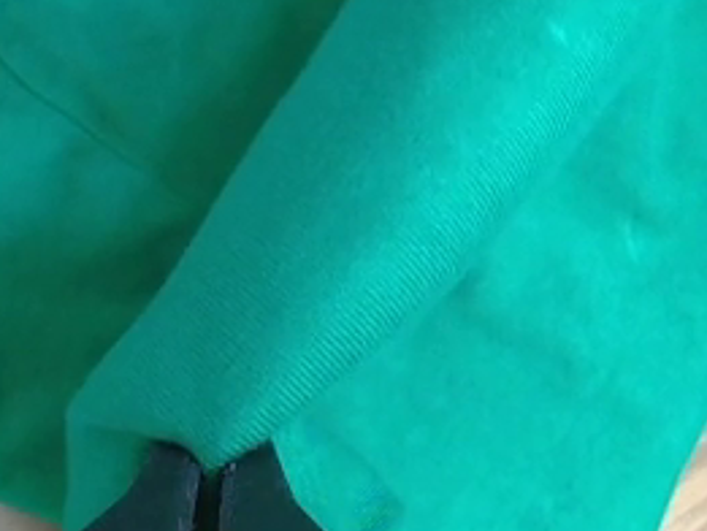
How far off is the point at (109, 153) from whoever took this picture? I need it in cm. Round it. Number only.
20
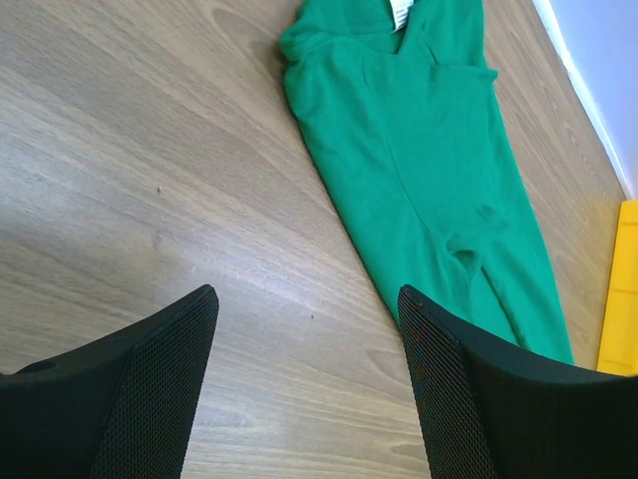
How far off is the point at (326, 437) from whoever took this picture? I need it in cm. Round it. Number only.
28
